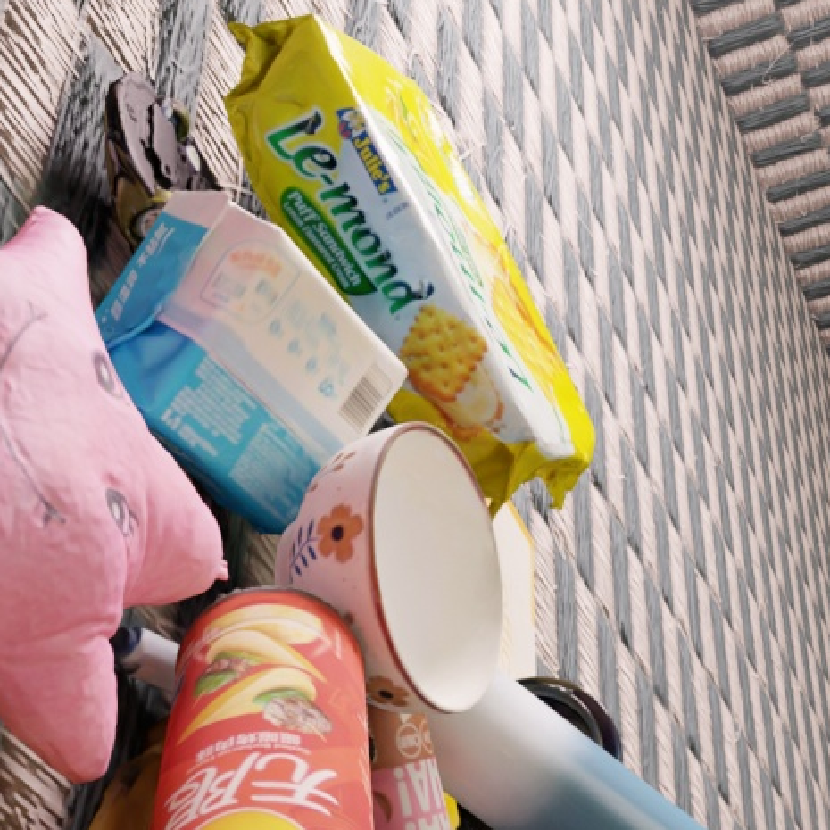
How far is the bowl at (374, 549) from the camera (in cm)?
64.2
